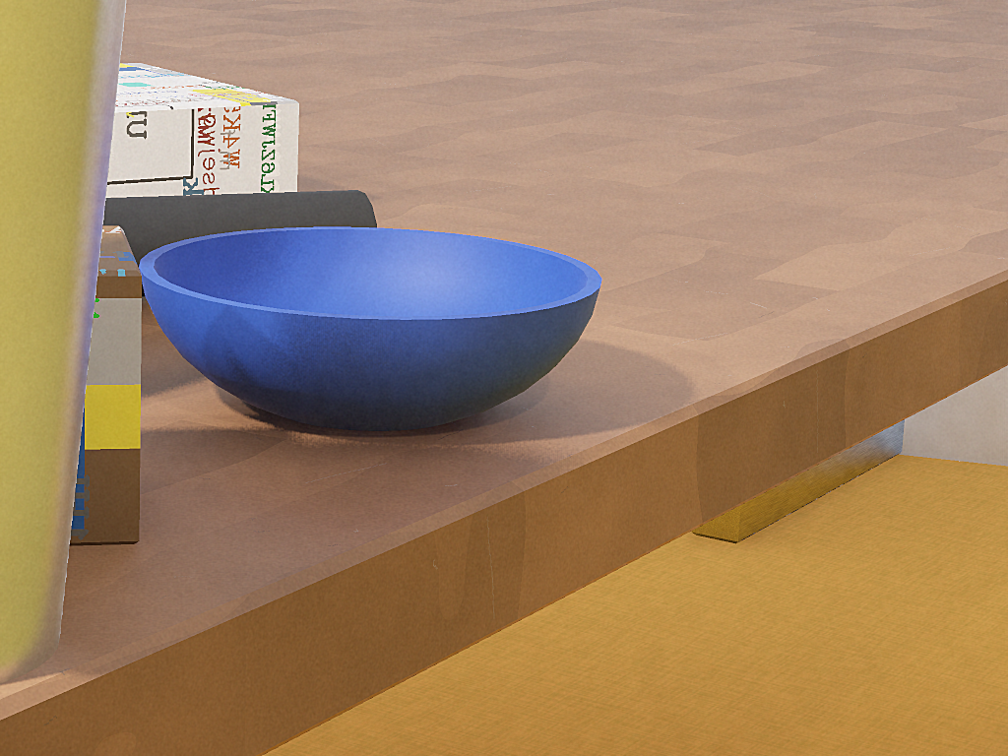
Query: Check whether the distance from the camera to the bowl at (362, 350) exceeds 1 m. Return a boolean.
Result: False
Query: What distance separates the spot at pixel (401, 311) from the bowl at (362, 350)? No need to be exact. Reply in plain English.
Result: About 0.08 m apart.
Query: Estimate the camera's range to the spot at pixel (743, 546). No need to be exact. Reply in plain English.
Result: 2.64 m or so.
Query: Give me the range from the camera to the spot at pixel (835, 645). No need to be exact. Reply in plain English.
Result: About 2.35 m from the camera.
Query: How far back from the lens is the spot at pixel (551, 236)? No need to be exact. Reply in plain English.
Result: I'd estimate 0.73 m.
